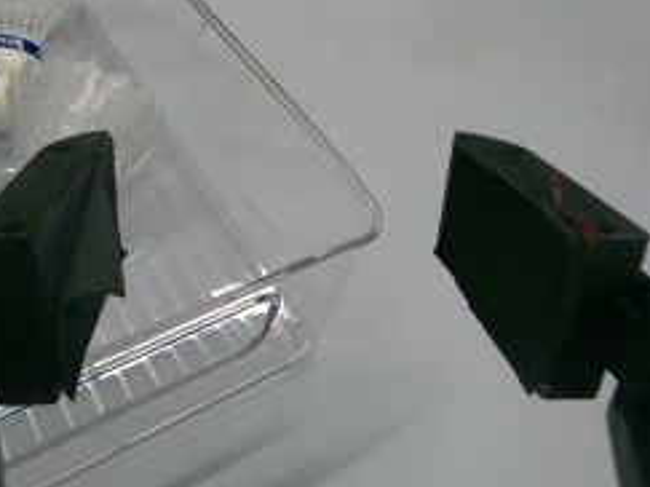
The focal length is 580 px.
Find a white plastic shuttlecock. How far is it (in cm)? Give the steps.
Pixel: (76, 97)
Edges: (13, 105), (164, 129)
Apparent size = √((164 - 13)² + (129 - 105)²) = 153 px
Actual size ≈ 5.7 cm
Distance = focal length · actual size / apparent size = 580 · 5.7 / 153 = 21.6 cm
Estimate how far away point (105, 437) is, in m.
0.184
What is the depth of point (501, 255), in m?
0.093
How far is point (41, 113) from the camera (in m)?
0.214
